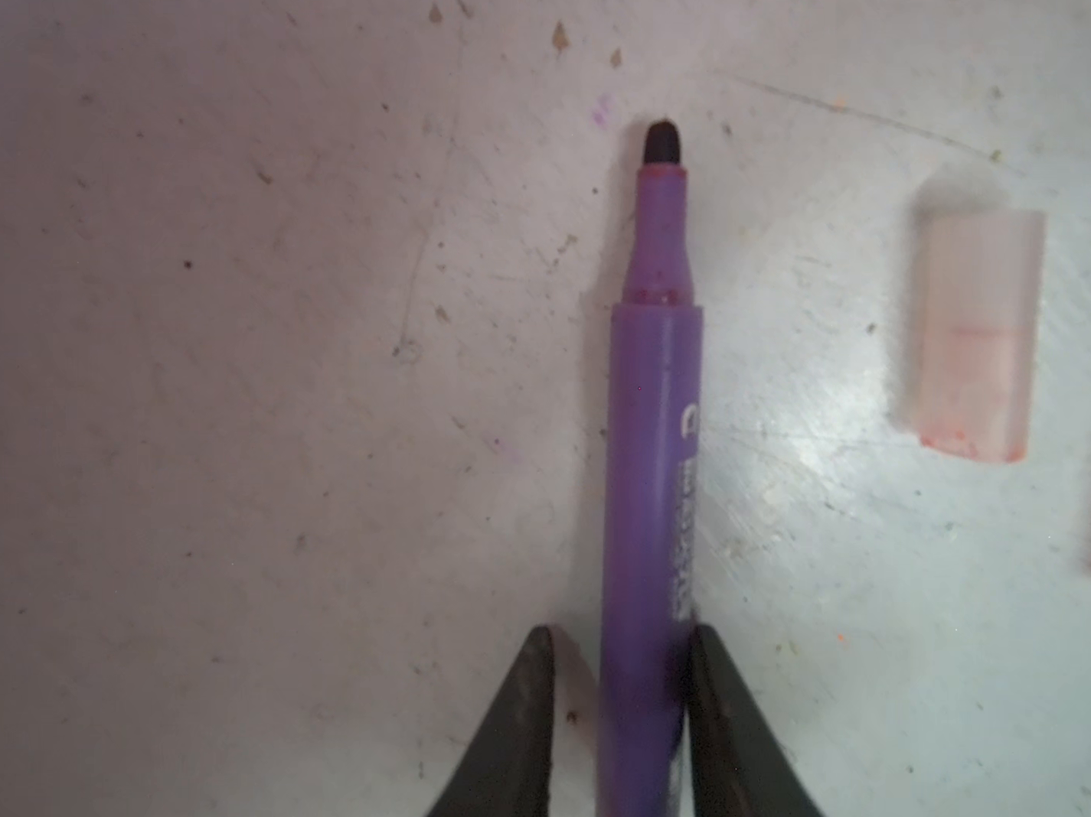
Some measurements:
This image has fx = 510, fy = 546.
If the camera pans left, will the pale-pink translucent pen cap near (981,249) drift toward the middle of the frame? no
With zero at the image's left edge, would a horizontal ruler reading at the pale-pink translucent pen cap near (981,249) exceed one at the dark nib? yes
